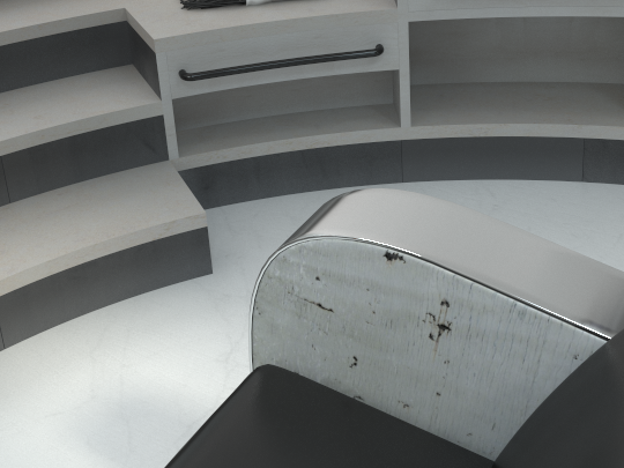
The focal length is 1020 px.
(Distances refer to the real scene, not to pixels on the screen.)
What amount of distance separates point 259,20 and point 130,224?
26.4 inches

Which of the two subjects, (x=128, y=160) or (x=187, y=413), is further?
(x=128, y=160)

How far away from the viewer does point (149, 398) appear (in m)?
2.16

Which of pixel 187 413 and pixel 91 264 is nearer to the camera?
pixel 187 413

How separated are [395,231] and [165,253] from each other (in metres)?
1.23

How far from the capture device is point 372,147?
9.54 feet

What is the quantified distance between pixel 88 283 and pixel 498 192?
3.82 feet

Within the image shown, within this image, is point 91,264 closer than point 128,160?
Yes

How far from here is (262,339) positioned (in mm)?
1523

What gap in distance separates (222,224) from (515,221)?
30.8 inches

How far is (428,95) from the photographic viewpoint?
10.1 feet

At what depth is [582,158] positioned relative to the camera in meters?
2.87

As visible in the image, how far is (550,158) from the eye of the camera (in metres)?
2.89

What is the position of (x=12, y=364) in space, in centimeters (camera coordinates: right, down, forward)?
(-67, 29, 229)

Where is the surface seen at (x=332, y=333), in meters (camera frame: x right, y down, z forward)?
(0.03, 0.14, 1.45)

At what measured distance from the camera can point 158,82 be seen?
2676mm

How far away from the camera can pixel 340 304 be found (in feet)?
4.67

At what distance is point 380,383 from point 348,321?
10cm

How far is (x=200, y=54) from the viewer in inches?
105

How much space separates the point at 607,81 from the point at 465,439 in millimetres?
1925

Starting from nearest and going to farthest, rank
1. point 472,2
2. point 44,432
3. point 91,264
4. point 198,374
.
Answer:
1. point 44,432
2. point 198,374
3. point 91,264
4. point 472,2

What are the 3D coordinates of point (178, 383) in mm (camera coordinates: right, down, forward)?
(-284, 314, 2198)

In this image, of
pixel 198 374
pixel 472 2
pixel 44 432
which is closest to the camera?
pixel 44 432
